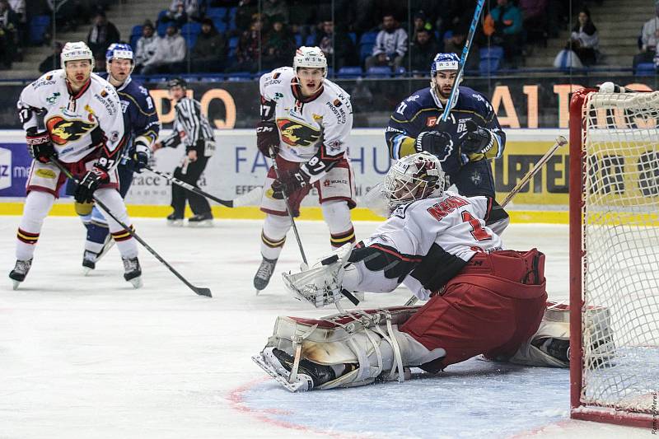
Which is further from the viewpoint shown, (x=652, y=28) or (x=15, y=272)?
(x=652, y=28)

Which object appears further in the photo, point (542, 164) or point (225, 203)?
point (225, 203)

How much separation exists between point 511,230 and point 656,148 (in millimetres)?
8103

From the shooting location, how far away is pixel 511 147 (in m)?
16.6

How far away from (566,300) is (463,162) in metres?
1.22

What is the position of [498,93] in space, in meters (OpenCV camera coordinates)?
(1.42, -1.05, 16.88)

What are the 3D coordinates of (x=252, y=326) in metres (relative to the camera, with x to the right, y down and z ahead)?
(-0.32, 0.45, 8.47)

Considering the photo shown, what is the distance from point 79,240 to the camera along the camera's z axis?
15277 millimetres

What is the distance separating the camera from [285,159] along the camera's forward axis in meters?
10.6

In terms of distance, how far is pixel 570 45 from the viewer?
54.8 feet

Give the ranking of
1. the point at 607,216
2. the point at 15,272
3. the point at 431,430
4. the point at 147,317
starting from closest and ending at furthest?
the point at 431,430
the point at 607,216
the point at 147,317
the point at 15,272

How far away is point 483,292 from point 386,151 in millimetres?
11046

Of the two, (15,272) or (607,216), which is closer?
(607,216)

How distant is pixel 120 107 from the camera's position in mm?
10596

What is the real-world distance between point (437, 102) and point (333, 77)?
7.71 meters

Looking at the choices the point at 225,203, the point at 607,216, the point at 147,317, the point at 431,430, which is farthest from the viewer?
the point at 225,203

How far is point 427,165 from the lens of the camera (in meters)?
6.35

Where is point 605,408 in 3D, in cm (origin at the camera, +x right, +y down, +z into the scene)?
(73, 50, 532)

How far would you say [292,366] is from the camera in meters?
6.06

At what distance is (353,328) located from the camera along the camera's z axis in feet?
20.4

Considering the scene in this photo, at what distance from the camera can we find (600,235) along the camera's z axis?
5974 mm

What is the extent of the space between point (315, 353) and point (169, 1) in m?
14.0

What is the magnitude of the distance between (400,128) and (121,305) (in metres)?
1.69
